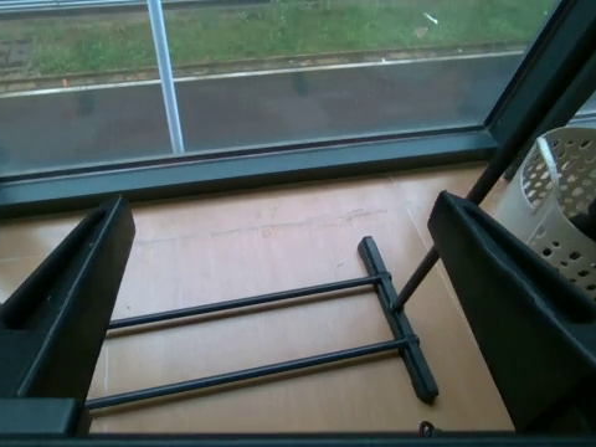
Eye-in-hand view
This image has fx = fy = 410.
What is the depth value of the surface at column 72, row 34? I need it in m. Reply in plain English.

The camera is 0.691 meters from the surface at column 72, row 34.

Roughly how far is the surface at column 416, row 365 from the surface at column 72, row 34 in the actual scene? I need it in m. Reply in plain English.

Around 0.831 meters.

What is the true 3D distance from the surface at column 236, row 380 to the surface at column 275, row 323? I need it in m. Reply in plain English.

~0.126 meters

